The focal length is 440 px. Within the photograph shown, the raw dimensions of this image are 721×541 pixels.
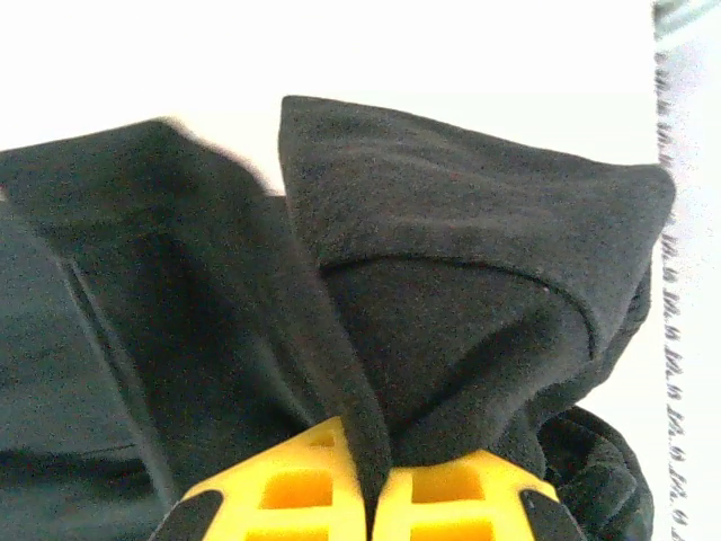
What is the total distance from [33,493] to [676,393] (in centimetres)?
48.3

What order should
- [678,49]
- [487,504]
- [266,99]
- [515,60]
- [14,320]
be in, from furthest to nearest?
[678,49] > [515,60] > [266,99] > [14,320] > [487,504]

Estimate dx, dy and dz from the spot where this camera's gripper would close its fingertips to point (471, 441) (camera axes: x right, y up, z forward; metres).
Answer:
(0.018, 0.008, -0.019)

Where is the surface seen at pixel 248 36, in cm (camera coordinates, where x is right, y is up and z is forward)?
(-6.5, 13.9, 25.6)

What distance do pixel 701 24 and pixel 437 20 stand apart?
308 millimetres

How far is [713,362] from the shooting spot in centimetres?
41.0

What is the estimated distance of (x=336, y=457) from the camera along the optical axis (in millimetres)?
74

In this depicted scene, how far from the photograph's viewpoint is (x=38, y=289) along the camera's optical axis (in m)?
0.194

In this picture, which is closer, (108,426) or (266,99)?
(108,426)

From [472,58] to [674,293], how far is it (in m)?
0.300

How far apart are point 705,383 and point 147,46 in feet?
1.707

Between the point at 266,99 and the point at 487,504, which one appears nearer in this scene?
the point at 487,504

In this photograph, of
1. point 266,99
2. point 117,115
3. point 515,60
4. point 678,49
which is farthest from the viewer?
point 678,49

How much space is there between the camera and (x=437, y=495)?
71 mm

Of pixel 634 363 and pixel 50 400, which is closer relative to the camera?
pixel 50 400

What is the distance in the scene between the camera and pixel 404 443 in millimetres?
77

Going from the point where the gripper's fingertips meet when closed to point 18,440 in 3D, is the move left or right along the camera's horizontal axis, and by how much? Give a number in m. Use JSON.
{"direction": "left", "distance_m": 0.151}

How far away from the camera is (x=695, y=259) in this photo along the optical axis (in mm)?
422

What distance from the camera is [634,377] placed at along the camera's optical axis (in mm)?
366

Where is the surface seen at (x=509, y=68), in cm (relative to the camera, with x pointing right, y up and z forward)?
(11.4, 15.9, 33.7)

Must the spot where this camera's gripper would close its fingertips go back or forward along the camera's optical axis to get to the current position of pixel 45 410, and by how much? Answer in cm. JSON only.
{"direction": "forward", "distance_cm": 10.2}

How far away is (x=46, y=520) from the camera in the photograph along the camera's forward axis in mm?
192

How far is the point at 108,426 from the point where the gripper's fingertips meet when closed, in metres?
0.164

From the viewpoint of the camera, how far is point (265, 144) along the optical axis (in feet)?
0.840

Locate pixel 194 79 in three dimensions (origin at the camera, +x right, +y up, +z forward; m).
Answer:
(-0.092, 0.108, 0.243)

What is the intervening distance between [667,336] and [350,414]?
44.3 centimetres
